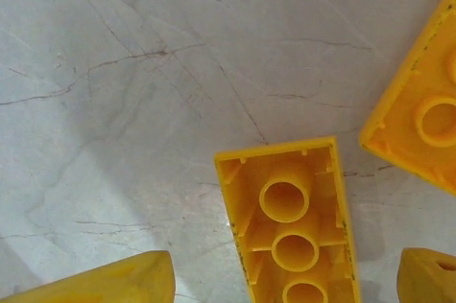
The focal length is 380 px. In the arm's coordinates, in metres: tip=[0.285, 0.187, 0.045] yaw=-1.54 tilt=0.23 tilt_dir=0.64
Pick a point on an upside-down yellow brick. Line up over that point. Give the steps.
Upside-down yellow brick: at (293, 243)
Where the gripper would land: (290, 243)
Error right in the image: about 0.001 m
Error up in the image: about -0.002 m
Image right, in the arm's axes = (cos(yaw), sin(yaw)) = (cos(-1.54), sin(-1.54)) = (0.031, -1.000)
Image up, in the arm's axes = (-sin(yaw), cos(yaw)) = (1.000, 0.031)
Move = error right * image right + error up * image up = 0.001 * (0.031, -1.000) + (-0.002) * (1.000, 0.031) = (-0.002, -0.001) m
New position = tip + move = (0.285, 0.187) + (-0.002, -0.001) = (0.283, 0.186) m
Distance to move = sqrt((-0.002)^2 + (-0.001)^2) = 0.002 m
Lined up before the move (within 0.02 m)? 0.002 < 0.02, so yes
